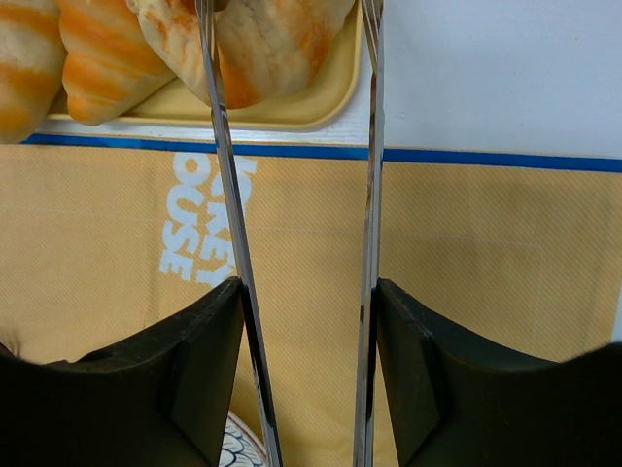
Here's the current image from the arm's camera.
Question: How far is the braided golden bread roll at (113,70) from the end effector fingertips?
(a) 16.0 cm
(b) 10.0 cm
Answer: a

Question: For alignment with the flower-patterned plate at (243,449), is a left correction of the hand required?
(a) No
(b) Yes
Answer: b

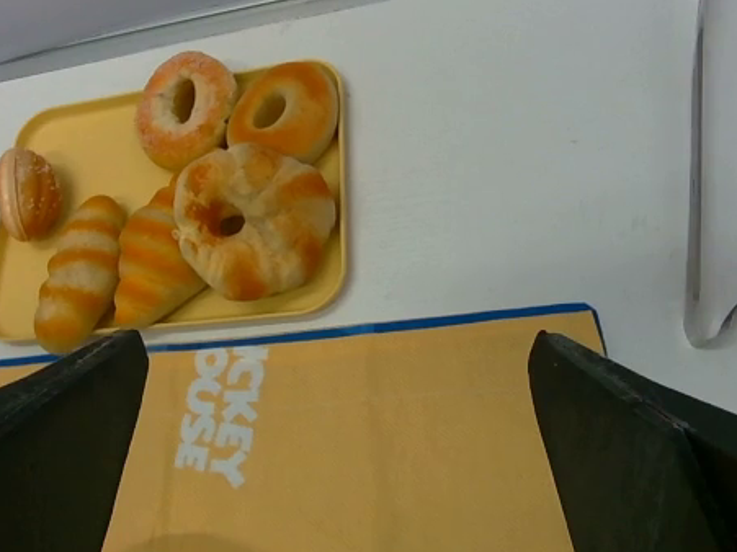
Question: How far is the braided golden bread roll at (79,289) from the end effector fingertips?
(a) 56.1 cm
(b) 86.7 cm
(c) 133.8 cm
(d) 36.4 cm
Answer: d

